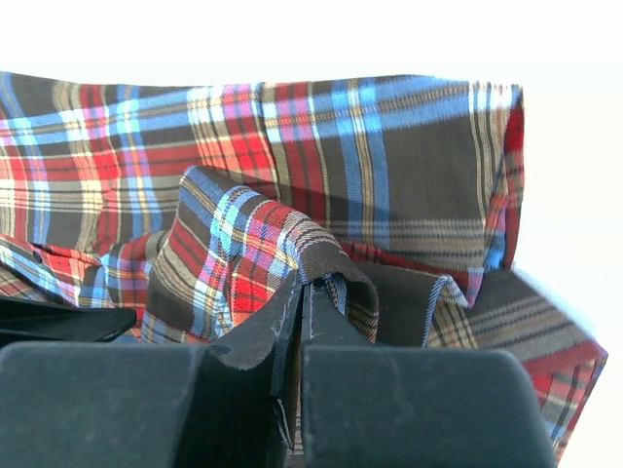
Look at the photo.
In this image, the depth of the point at [517, 265] is roughly 16.9 cm.
Of the plaid cloth at [409, 146] and the point at [88, 188], the one nearer the lens is the plaid cloth at [409, 146].
Out of the point at [483, 160] and the point at [190, 51], the one further from the camera is the point at [190, 51].
In camera coordinates, the point at [54, 86] has a depth of 25.5 cm.
The distance from the point at [190, 51] to the plaid cloth at [409, 146] is 14.5 cm.
